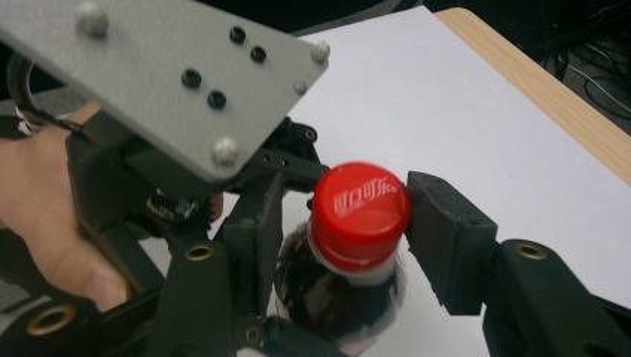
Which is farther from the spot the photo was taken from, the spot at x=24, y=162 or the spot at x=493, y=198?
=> spot at x=493, y=198
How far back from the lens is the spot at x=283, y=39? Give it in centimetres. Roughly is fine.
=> 8
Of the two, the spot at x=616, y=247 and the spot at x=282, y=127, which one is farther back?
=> spot at x=616, y=247
